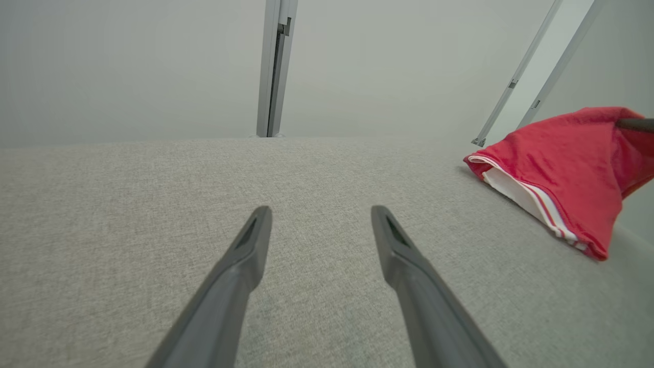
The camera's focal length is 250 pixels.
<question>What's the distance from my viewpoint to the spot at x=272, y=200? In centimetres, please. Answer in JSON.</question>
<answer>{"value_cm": 21.0}</answer>
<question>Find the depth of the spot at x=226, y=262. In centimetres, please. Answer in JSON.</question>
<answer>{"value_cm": 7.4}</answer>
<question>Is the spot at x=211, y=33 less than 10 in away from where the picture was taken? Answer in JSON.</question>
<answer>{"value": false}</answer>
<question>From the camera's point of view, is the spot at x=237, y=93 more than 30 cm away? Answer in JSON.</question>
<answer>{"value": true}</answer>
